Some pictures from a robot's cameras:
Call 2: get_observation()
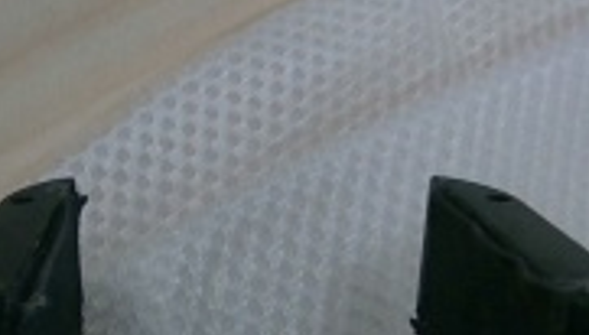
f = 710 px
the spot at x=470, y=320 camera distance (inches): 3.5
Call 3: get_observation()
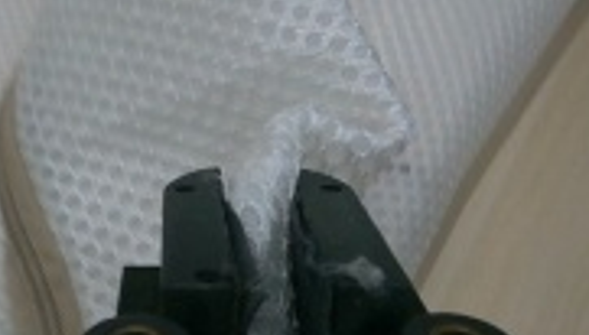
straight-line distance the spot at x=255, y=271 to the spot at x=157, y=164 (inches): 1.5
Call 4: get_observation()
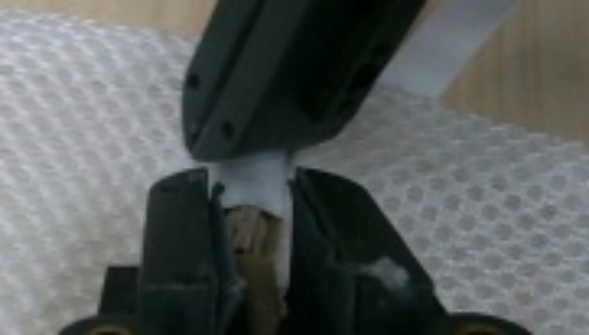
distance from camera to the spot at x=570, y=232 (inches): 5.1
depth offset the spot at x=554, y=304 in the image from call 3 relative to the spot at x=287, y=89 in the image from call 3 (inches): 3.1
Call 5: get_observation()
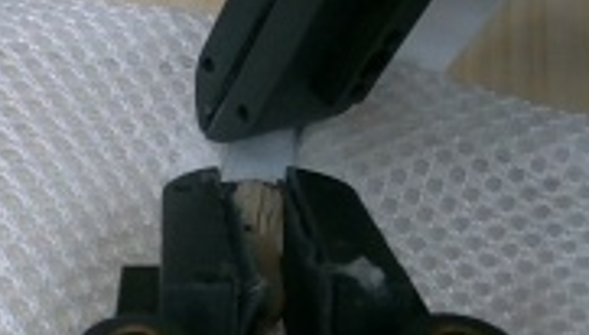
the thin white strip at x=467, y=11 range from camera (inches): 5.9
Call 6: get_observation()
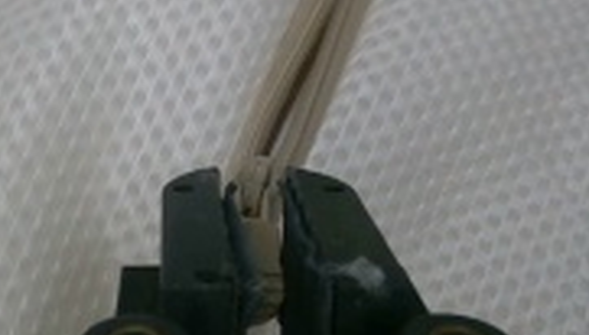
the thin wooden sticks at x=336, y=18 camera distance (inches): 5.9
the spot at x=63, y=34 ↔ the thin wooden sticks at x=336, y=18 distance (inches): 2.3
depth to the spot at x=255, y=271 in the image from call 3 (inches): 3.7
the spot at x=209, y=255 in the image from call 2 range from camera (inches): 5.0
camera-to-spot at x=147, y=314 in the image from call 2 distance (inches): 4.2
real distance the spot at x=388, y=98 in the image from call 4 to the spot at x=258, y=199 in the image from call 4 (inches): 1.6
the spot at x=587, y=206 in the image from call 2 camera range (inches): 6.4
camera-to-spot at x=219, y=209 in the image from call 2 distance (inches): 5.3
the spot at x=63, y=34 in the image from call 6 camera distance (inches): 5.8
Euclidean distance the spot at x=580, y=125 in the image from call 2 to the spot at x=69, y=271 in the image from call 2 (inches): 4.9
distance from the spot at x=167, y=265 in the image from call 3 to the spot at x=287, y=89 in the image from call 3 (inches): 1.8
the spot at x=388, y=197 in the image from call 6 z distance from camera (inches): 5.3
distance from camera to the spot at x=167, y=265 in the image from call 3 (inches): 3.1
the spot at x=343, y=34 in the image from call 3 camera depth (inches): 4.5
